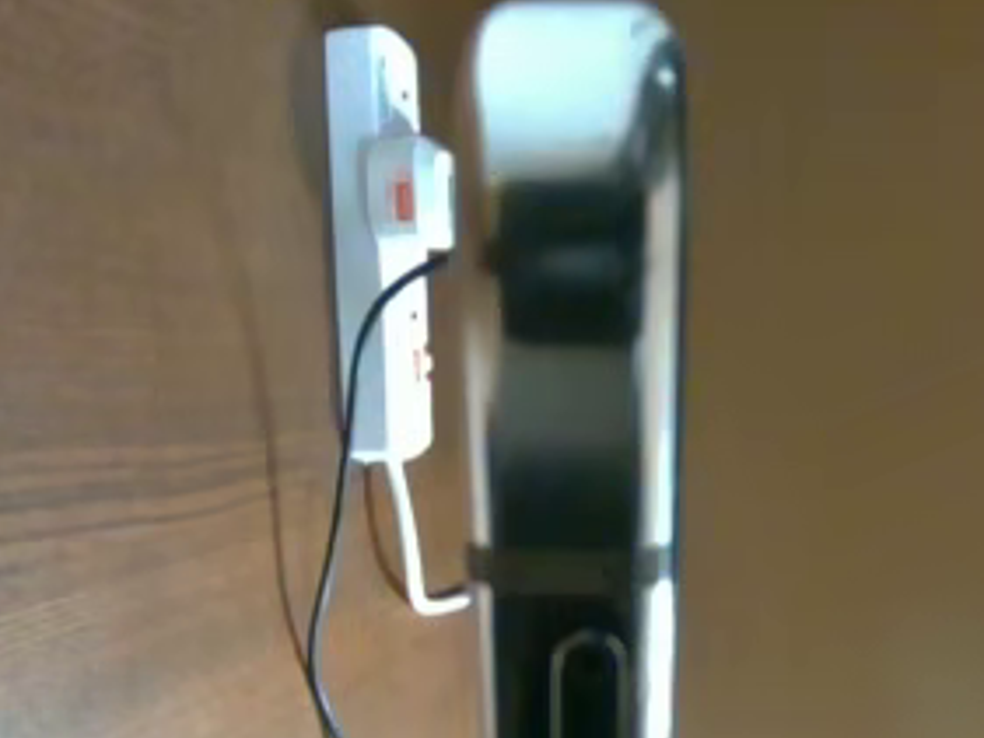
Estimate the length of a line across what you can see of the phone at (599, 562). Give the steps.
Physical size ≈ 1.0 cm
Edges: (474, 561), (673, 564)
Size in the image = sqrt((673 - 474)^2 + (564 - 561)^2) = 199 px
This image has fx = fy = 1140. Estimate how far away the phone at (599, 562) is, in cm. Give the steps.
Distance = focal length * physical size / size in the image = 1140 * 1.0 / 199 = 5.7 cm
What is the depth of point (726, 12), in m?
0.86
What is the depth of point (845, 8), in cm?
83.6
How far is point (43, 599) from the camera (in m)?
0.35
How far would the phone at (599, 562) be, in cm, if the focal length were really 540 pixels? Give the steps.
Distance = focal length * physical size / size in the image = 540 * 1.0 / 199 = 2.7 cm
